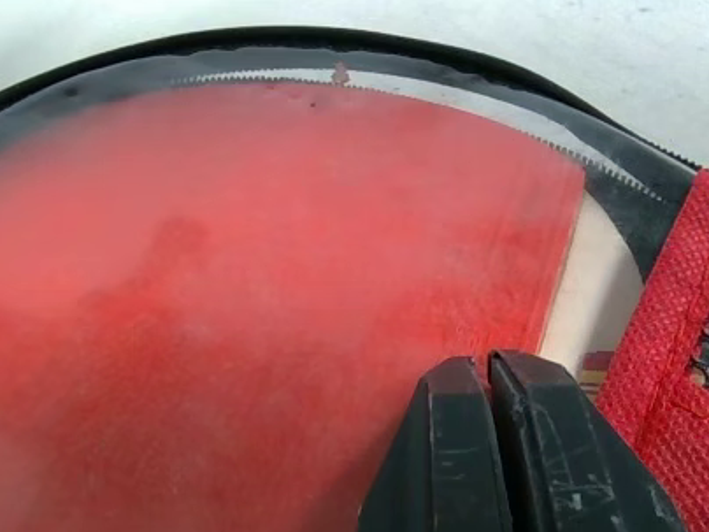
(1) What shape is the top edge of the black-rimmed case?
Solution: It is a rounded, curved arc.
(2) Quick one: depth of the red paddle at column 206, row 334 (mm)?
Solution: 117
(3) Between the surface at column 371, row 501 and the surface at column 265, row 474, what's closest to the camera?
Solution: surface at column 371, row 501
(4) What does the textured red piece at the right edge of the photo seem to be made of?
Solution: Woven fabric
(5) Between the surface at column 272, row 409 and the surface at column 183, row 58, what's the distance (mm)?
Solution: 97
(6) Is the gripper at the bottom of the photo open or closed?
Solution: The gripper is closed, or very nearly so.
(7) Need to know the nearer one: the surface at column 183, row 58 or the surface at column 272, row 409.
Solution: surface at column 272, row 409
